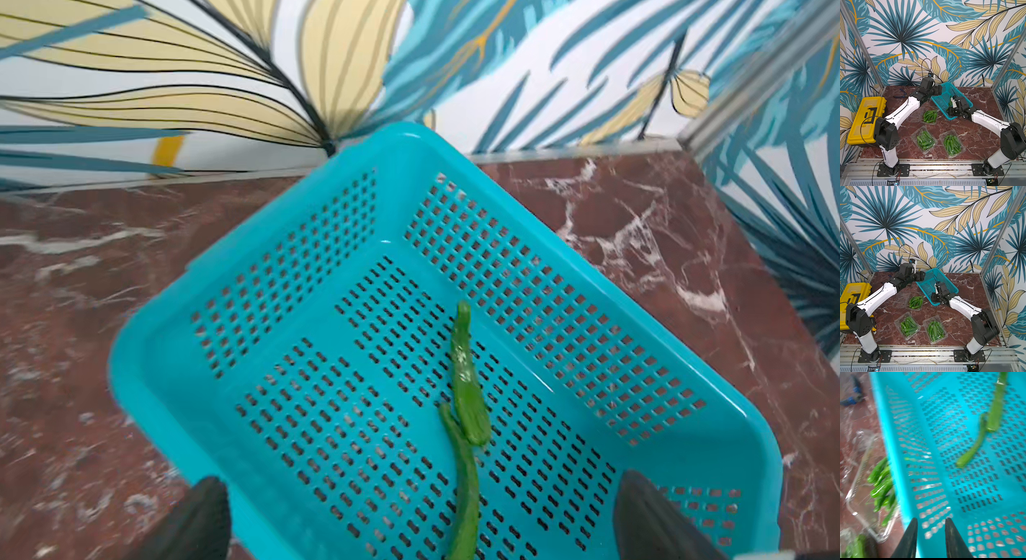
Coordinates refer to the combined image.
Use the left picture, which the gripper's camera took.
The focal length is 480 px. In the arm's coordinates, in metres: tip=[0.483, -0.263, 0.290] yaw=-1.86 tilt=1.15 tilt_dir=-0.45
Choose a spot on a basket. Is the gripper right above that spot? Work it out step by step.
Basket: pixel (282, 266)
Where the gripper would land: (295, 559)
Offset right in the picture: about -0.028 m
Offset up in the picture: about 0.158 m
Picture right, in the arm's axes = (cos(yaw), sin(yaw)) = (cos(-1.86), sin(-1.86)) = (-0.285, -0.958)
Picture up, in the arm's axes = (-sin(yaw), cos(yaw)) = (0.958, -0.285)
Move = offset right * picture right + offset up * picture up = -0.028 * (-0.285, -0.958) + 0.158 * (0.958, -0.285) = (0.159, -0.018) m
New position = tip + move = (0.483, -0.263) + (0.159, -0.018) = (0.642, -0.281) m
Distance to move = sqrt(0.159^2 + (-0.018)^2) = 0.160 m
Lined up (within 0.02 m)? 0.160 >= 0.02, so no
